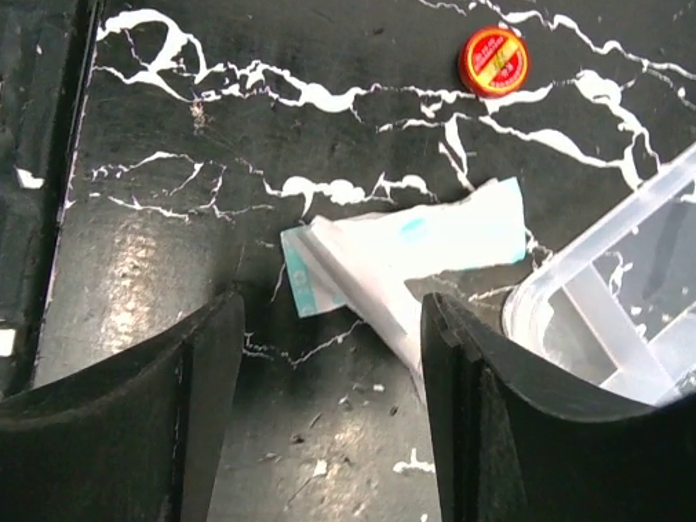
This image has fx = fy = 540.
**Question:** Where along the depth axis is the spot at 441,435, counting from the camera? [cm] Tell me briefly.
**Answer:** Approximately 11.6 centimeters.

**Question:** Estimate, in the real 3D scene, the distance from the spot at 441,435 to the spot at 197,372. [cm] Tell me briefly.
**Answer:** They're about 5.2 centimeters apart.

**Question:** What is the depth value of the red cap seen at 492,59? [cm] Tell me briefly.
**Answer:** Looks like 19.3 centimeters.

**Question:** Depth reading at the spot at 179,503? [cm] Tell me briefly.
**Answer:** Somewhere near 9.4 centimeters.

